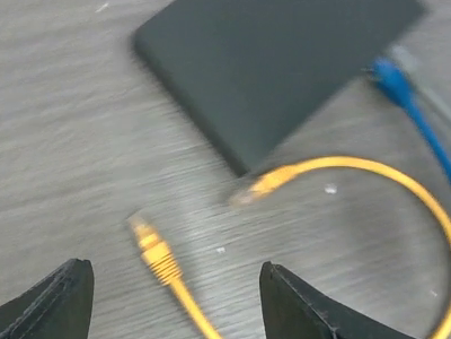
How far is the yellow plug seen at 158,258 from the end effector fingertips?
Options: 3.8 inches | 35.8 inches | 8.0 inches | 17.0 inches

3.8 inches

